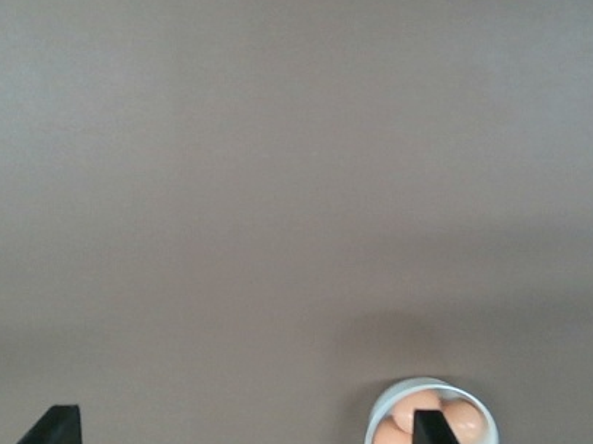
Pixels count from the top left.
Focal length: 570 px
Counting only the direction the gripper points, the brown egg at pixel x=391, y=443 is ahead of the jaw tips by 0.32 metres.
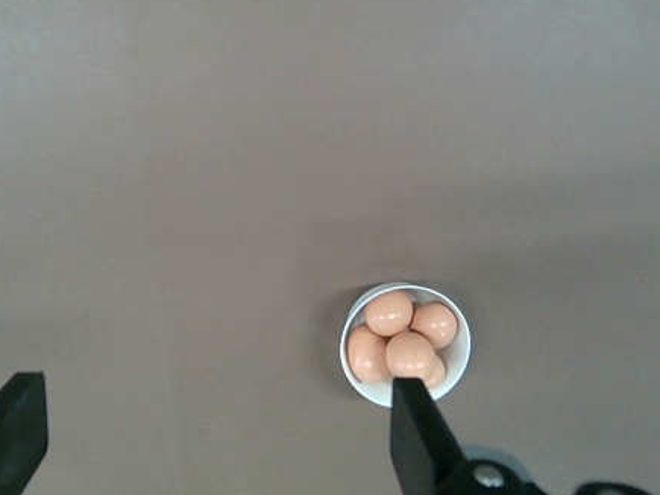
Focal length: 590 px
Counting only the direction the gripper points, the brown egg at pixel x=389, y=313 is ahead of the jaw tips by 0.35 metres.
